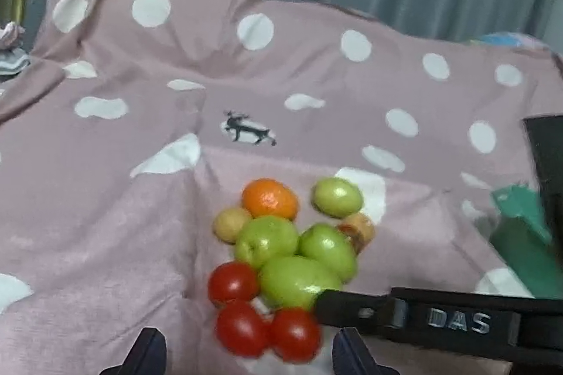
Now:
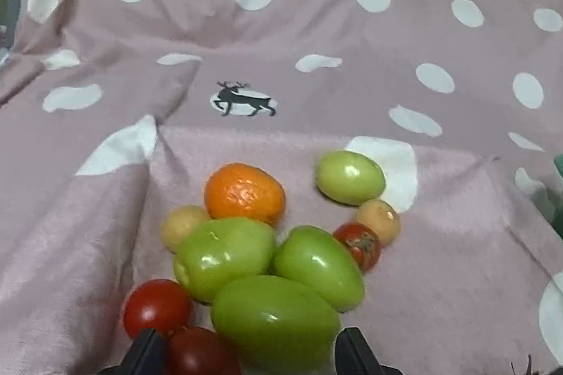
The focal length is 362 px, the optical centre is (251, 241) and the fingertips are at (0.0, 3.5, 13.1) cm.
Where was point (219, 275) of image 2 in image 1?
[273, 253]
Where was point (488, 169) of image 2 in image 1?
[439, 199]
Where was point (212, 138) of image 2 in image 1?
[239, 159]
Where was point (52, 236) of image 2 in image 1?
[130, 214]
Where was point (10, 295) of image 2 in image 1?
[97, 256]
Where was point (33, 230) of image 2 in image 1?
[109, 208]
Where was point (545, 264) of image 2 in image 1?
[480, 265]
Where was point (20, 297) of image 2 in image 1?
[108, 258]
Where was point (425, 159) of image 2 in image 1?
[391, 188]
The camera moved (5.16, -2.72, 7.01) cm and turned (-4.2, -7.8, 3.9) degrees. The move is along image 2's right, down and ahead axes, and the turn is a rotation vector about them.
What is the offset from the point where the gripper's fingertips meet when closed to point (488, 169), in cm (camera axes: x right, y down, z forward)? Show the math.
Same point in image 1: (439, 199)
Lens distortion: too large to triangulate
Estimated depth ≈ 23.8 cm
Right of the camera ≈ 18.7 cm
Down from the camera ≈ -5.6 cm
Offset = (right, down, depth) - fingertips = (18.7, -5.6, 23.8) - (0.0, 3.5, 13.1) = (18.7, -9.1, 10.7) cm
Would closing now pinch that exact spot? no
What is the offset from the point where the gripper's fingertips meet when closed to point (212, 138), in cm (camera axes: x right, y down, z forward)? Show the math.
Same point in image 1: (239, 159)
Lens distortion: small
Corrected for the turn = (239, 159) rotated by (4.2, 7.8, -3.9) degrees = (282, 130)
Parallax in x = 282 - 212 = 70 px
Pixels from centre = 282 - 251 = 31 px
Depth = (focal length × move right - pixels from centre × move ahead) / parallax = (362 × 5.16 - 31 × 7.01) / 70 = (1867.92 - 217.31) / 70 = 1650.61 / 70 = 23.6 cm
Right of the camera ≈ -2.6 cm
Down from the camera ≈ -6.9 cm
Offset = (right, down, depth) - fingertips = (-2.6, -6.9, 23.6) - (0.0, 3.5, 13.1) = (-2.6, -10.4, 10.5) cm
Would closing now pinch that exact spot? no
